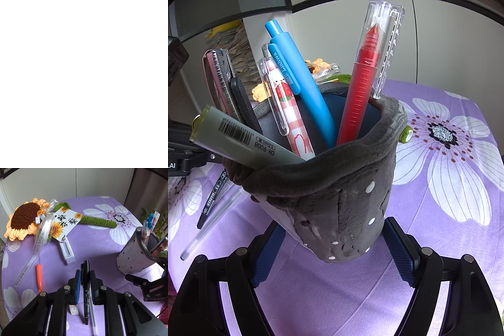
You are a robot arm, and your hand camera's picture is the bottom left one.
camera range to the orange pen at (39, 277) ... 15 cm
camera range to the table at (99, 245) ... 21 cm
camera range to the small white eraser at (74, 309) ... 13 cm
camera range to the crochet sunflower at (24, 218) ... 18 cm
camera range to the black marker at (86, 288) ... 11 cm
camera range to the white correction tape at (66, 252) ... 18 cm
